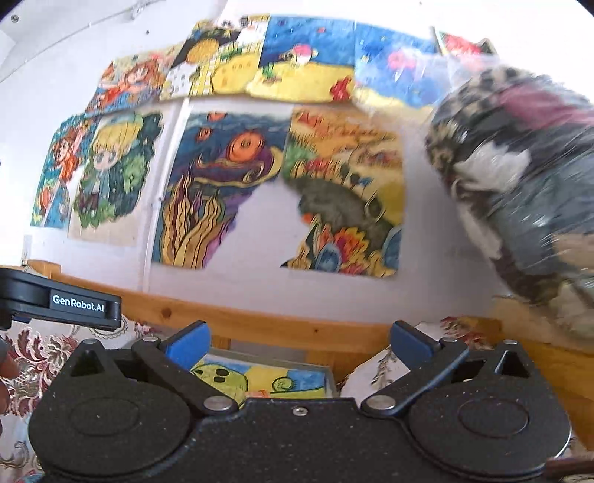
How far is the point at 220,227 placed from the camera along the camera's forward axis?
557 millimetres

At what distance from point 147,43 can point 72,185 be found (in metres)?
0.522

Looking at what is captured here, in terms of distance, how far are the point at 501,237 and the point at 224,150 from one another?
56.3 centimetres

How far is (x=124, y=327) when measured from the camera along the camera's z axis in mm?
411

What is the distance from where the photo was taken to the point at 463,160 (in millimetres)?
336

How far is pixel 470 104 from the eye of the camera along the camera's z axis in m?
0.289

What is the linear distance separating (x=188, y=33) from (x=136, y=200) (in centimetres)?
56.0

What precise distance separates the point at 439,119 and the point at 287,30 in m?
0.561

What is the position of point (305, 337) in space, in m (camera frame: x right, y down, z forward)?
(0.008, 0.142, 0.472)

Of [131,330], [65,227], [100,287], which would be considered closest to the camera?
[131,330]

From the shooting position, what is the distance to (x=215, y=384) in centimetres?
40.2

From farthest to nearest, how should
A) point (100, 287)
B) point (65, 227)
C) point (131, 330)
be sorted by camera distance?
point (65, 227)
point (100, 287)
point (131, 330)

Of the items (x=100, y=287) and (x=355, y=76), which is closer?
(x=100, y=287)

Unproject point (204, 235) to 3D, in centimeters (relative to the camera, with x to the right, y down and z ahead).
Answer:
(-20.1, -4.3, 55.6)

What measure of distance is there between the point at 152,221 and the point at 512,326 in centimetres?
78.4

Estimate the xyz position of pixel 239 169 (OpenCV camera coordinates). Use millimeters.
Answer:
(-132, -185, 566)

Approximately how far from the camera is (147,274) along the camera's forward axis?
549 mm

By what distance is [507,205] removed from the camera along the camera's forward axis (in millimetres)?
293

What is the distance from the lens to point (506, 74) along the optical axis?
0.256 metres

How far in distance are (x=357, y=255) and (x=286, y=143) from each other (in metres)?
0.285

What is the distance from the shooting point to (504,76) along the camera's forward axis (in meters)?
0.257

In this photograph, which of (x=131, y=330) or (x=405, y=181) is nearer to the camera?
(x=131, y=330)

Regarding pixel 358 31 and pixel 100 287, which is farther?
pixel 358 31
